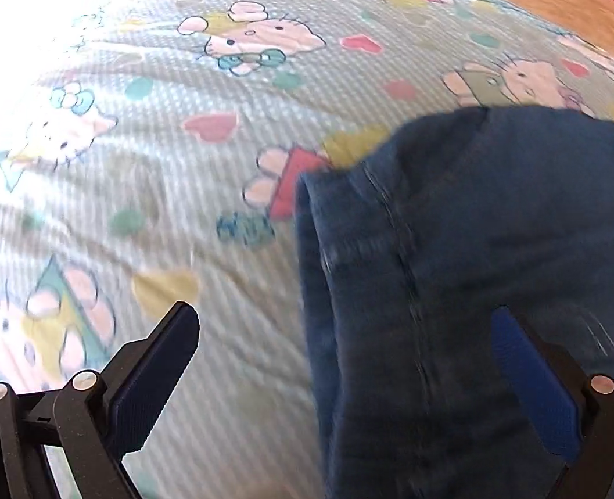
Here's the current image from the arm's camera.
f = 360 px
What's the depth of the spot at pixel (106, 77) in this frame?
(A) 0.139 meters
(B) 0.082 meters
(C) 0.404 meters
(D) 0.237 meters
D
From the camera, how far is the spot at pixel (324, 363)?
(A) 0.144 meters
(B) 0.021 meters
(C) 0.040 meters
(D) 0.075 meters
A
I'm trying to tell which is farther from the camera, the spot at pixel (68, 295) or the spot at pixel (185, 431).
(A) the spot at pixel (68, 295)
(B) the spot at pixel (185, 431)
A
What depth would a depth sensor at the camera report for the spot at pixel (111, 149)?
(A) 0.341 meters
(B) 0.124 meters
(C) 0.206 meters
C
